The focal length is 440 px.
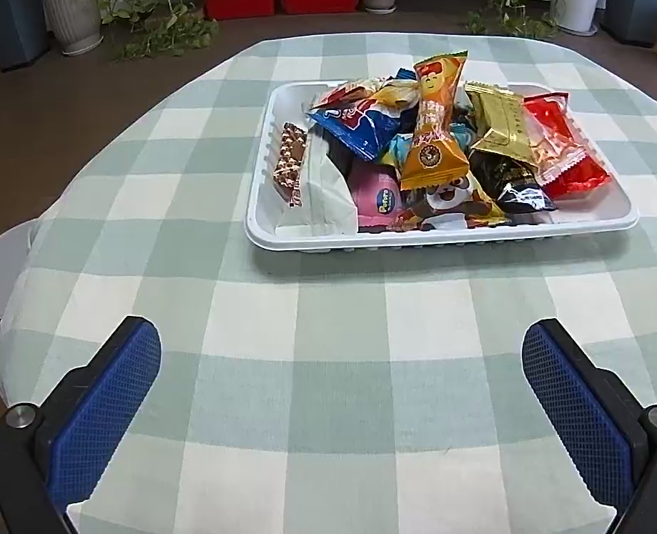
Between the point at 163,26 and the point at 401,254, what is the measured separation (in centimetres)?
183.8

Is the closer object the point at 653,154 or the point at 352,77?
the point at 653,154

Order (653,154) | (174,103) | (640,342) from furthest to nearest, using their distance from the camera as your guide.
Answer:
1. (174,103)
2. (653,154)
3. (640,342)

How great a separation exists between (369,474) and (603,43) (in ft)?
7.25

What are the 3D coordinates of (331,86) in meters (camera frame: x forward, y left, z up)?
(0.380, -0.002, 0.163)

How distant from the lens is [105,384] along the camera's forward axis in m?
0.09

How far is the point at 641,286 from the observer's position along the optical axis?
255 millimetres

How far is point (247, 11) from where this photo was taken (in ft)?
5.85

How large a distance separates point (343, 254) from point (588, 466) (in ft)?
0.75

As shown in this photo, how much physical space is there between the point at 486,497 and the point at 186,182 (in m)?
0.31

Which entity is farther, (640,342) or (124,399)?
(640,342)

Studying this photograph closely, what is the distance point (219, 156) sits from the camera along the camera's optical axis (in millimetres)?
367

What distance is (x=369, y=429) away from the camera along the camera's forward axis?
8.56 inches

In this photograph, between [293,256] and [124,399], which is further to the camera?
[293,256]

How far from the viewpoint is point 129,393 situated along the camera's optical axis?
0.10 m

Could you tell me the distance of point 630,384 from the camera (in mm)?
213

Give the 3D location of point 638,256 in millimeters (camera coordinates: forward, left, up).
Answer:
(271, -229, -2)

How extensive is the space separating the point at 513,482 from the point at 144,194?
1.087ft

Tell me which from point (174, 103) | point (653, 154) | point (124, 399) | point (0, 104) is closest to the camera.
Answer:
point (124, 399)

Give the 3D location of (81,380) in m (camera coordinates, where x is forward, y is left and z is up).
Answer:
(0.084, 0.053, -0.027)

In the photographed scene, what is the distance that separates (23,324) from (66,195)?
137 mm

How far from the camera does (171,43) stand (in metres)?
1.63

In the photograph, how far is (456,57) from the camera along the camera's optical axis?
0.921 ft
